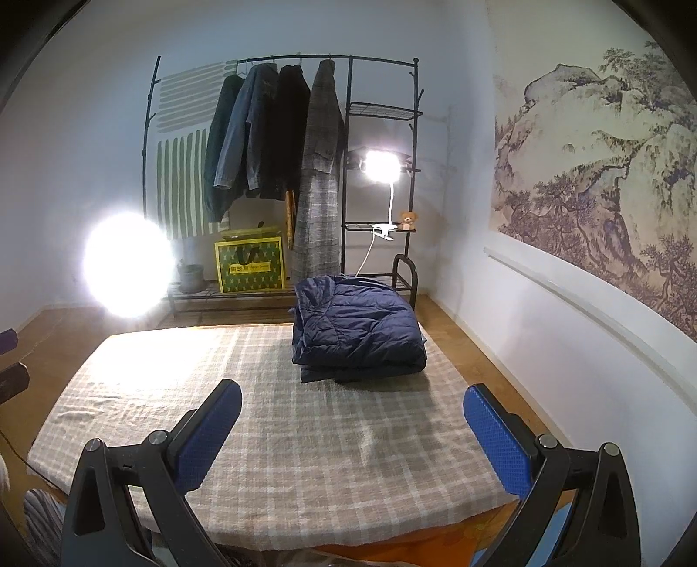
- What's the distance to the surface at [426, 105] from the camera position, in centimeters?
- Roughly 132.7 cm.
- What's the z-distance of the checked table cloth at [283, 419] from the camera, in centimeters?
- Roughly 49.7 cm.
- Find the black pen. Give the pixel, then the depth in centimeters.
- No black pen visible.
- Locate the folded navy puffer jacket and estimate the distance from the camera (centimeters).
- [357, 327], 60.5 cm
